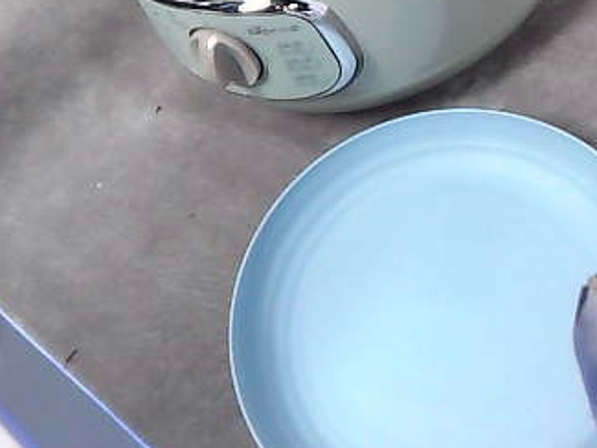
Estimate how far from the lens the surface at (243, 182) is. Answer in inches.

Approx. 18.7 in

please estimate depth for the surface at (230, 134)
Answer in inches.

Approx. 19.4 in

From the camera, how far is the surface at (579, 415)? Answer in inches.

Approx. 13.8 in

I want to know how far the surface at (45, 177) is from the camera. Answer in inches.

Approx. 21.1 in

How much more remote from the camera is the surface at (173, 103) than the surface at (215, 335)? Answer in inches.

Approx. 3.2 in

